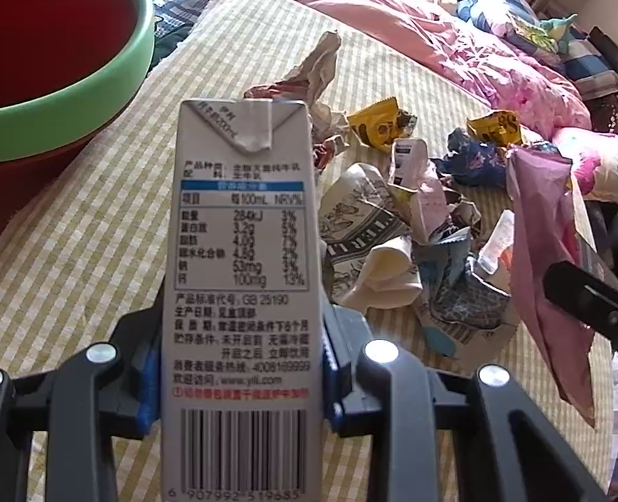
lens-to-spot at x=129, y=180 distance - 20.3 centimetres
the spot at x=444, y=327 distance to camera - 22.1 centimetres
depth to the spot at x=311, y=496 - 8.0 centimetres
